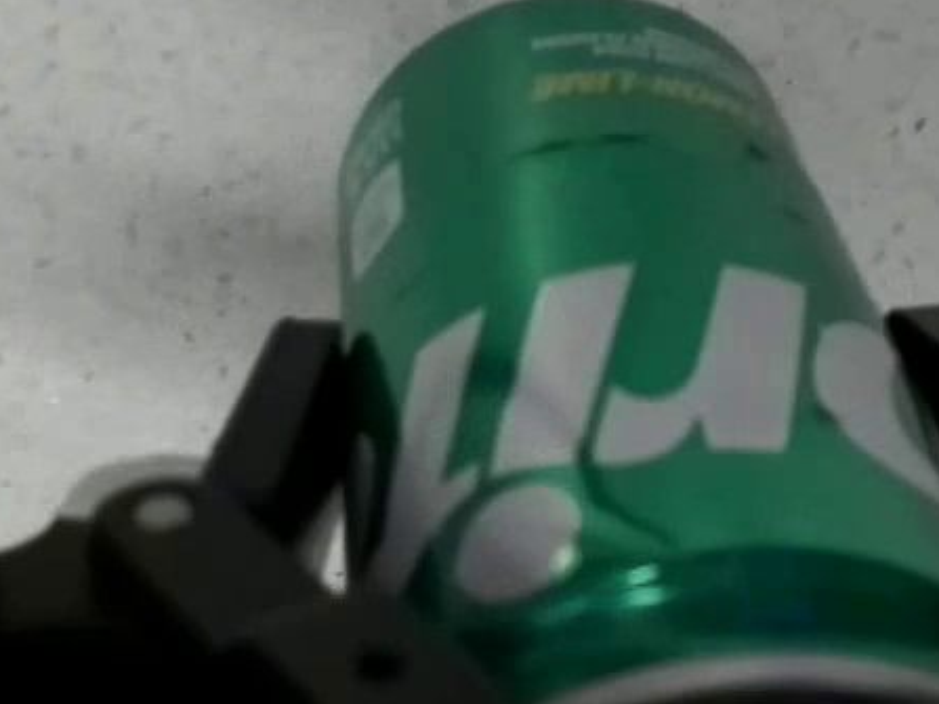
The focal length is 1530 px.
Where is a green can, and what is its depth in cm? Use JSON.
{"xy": [662, 511], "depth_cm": 11.9}
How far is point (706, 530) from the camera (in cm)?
11.7
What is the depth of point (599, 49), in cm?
16.9
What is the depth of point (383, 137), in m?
0.178
